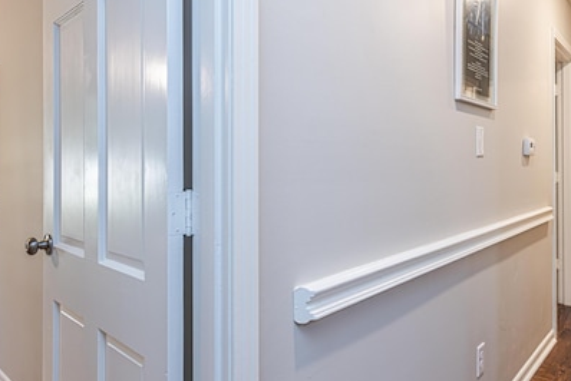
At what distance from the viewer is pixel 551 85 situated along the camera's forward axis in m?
2.66

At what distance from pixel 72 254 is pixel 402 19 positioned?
1.13 m

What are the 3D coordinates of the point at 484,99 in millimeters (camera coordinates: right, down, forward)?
(767, -351, 1790)

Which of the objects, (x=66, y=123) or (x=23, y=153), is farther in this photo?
(x=23, y=153)

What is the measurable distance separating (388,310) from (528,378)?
60.5 inches

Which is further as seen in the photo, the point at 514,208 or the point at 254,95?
the point at 514,208

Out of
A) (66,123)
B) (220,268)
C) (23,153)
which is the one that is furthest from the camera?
(23,153)

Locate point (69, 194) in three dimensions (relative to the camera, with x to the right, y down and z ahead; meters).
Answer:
(-0.60, 0.01, 1.33)

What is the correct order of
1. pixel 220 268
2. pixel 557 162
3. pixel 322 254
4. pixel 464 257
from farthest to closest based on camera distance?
pixel 557 162 → pixel 464 257 → pixel 322 254 → pixel 220 268

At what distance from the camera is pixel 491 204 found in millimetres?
1915

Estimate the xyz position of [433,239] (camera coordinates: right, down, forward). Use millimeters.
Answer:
(477, 159, 1495)

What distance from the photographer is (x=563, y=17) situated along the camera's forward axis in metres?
3.07

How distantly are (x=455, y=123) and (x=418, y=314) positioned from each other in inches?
26.5

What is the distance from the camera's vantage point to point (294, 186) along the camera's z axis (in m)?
0.99

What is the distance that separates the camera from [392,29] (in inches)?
51.1

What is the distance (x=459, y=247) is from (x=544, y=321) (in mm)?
1469

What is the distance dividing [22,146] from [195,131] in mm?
1528

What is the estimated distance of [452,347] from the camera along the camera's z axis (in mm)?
1616

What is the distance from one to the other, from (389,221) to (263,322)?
0.52 metres

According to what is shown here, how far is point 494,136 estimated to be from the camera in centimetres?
194

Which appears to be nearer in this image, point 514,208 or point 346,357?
point 346,357

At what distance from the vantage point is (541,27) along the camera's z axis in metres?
2.55

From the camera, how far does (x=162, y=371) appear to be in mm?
926
